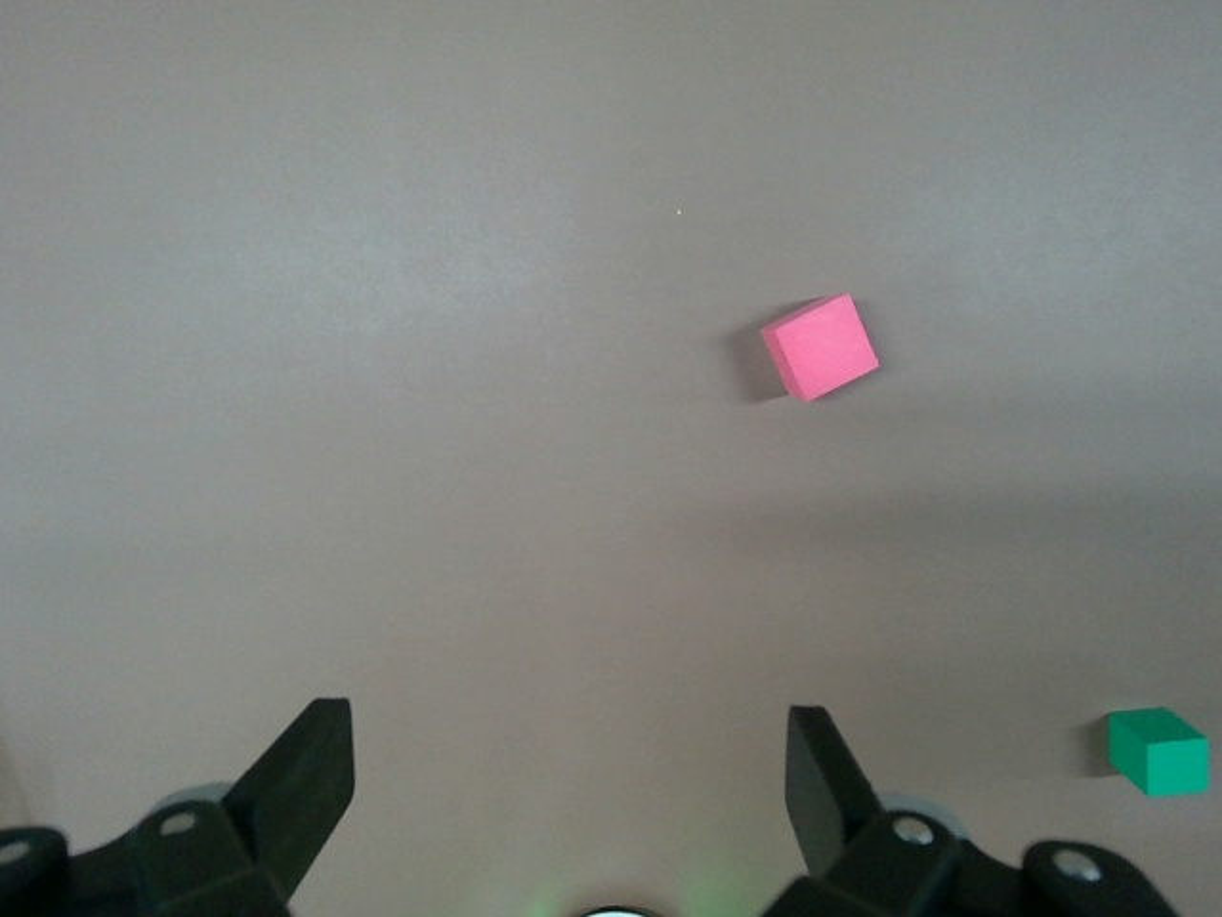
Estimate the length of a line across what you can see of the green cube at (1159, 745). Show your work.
Real size: about 7.2 cm
Edges: (1157, 708), (1162, 796)
Size in pixels = sqrt((1162 - 1157)^2 + (796 - 708)^2) = 88 px
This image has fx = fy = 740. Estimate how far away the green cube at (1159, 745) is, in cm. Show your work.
Distance from the camera = focal length * real size / size in pixels = 740 * 7.2 / 88 = 60.5 cm
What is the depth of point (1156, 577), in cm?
62.7
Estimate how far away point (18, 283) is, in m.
0.604
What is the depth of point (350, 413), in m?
0.618
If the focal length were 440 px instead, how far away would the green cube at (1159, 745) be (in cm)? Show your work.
Distance from the camera = focal length * real size / size in pixels = 440 * 7.2 / 88 = 36.0 cm
